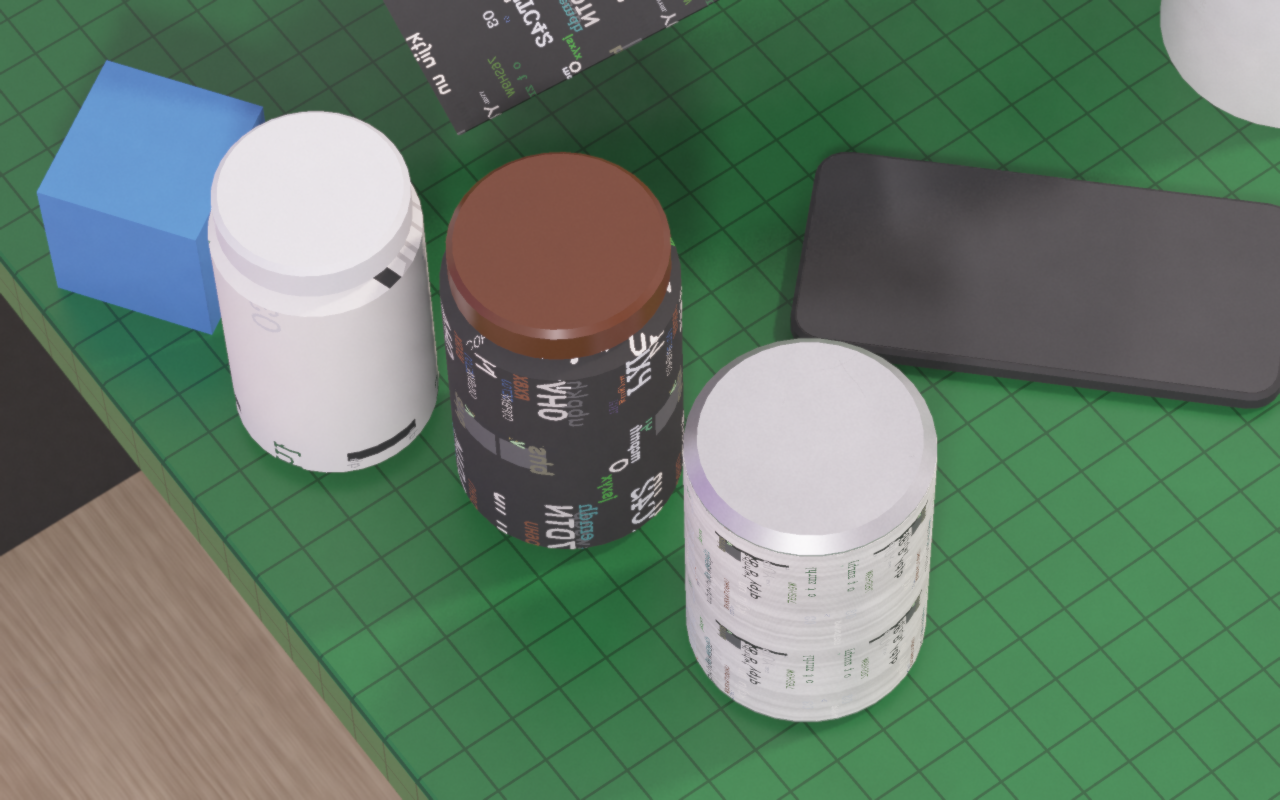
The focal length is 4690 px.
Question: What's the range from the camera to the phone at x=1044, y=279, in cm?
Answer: 151

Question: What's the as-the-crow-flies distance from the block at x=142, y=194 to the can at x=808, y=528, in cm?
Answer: 27

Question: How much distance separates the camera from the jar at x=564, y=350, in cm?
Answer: 137

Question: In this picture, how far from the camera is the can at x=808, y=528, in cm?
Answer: 135

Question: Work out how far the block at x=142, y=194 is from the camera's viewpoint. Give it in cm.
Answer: 148

